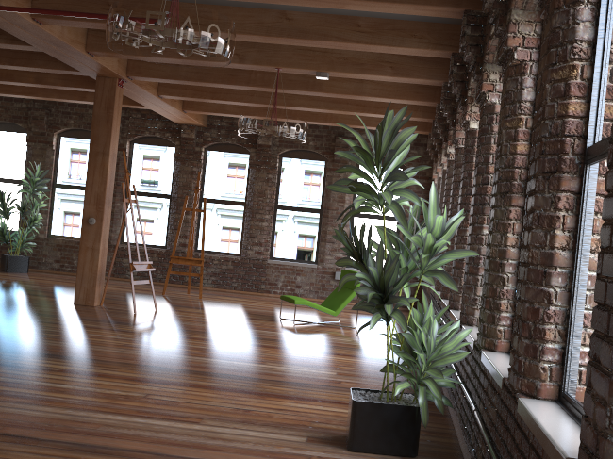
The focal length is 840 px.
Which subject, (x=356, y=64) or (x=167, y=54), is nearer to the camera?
(x=167, y=54)

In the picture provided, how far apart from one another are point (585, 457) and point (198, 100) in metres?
11.2

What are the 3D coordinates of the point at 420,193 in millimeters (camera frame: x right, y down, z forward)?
(2137, -673, 15645)

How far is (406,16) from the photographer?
7834mm

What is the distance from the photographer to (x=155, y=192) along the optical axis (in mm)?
16378

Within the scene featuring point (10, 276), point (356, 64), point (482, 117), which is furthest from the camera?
point (10, 276)

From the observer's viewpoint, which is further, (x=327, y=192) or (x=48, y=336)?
(x=327, y=192)

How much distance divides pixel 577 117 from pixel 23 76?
11.2 meters

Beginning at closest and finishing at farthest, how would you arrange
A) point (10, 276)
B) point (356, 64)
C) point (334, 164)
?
1. point (356, 64)
2. point (10, 276)
3. point (334, 164)

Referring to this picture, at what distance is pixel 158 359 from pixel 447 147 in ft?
16.2

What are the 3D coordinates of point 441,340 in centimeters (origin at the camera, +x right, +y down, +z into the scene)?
(80, 66, 491)

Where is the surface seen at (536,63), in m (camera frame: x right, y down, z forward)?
(1.34, -0.97, 4.84)

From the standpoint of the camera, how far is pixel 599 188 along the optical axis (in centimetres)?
311

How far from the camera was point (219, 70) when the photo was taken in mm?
11148

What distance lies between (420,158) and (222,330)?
684cm

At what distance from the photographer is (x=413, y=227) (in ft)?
17.6

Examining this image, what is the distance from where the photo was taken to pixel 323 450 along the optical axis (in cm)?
494

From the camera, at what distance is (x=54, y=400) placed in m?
5.60

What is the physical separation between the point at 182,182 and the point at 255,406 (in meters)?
10.6

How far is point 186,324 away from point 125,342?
1.94 m

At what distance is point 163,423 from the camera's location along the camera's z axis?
523cm

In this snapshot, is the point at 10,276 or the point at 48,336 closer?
the point at 48,336

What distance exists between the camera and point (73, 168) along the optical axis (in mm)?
16557
